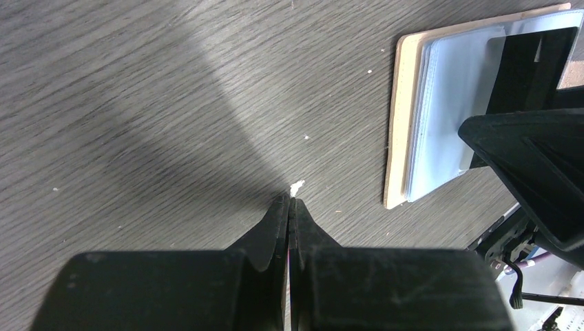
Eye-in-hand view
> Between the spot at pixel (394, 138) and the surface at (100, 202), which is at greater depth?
spot at pixel (394, 138)
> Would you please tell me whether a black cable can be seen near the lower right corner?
Yes, there is one.
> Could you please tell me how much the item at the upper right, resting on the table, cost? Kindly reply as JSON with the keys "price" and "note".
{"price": null, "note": "Sorry, the price can't be told from this photo."}
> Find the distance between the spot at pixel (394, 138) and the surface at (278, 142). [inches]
2.8
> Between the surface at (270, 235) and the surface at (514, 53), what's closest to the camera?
surface at (270, 235)
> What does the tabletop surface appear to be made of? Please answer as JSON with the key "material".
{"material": "wood or a wood-look laminate"}
